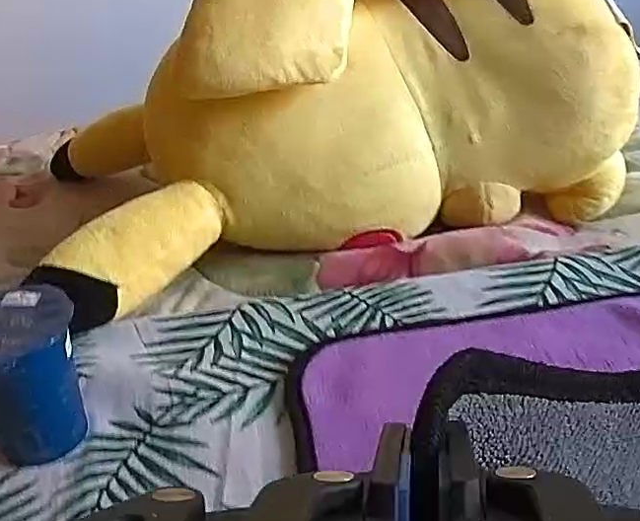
(1) Where in the image do you see a blue cup, and how far from the camera (in millimeters)?
Solution: [15, 382], 300 mm
(2) Say the depth of pixel [154, 144].
Solution: 507 mm
(3) Does this frame include the large yellow plush toy? (Y/N)
Solution: Y
(4) How long would a straight line from pixel [324, 321] to pixel [519, 28] be?
Solution: 262 mm
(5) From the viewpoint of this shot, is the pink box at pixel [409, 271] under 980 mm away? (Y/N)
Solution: I can't answer that: there isn't a pink box in the photo.
